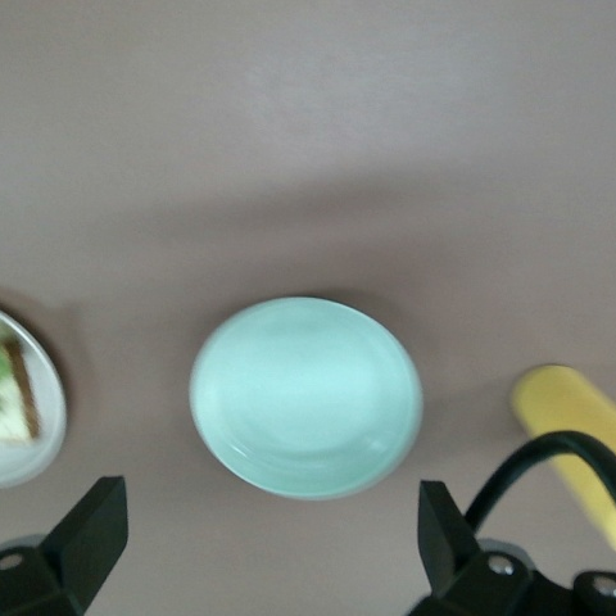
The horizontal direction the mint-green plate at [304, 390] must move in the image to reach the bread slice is left.
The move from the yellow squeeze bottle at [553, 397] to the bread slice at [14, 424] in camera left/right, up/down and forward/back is 484 mm to the left, 38 mm down and 68 mm forward.
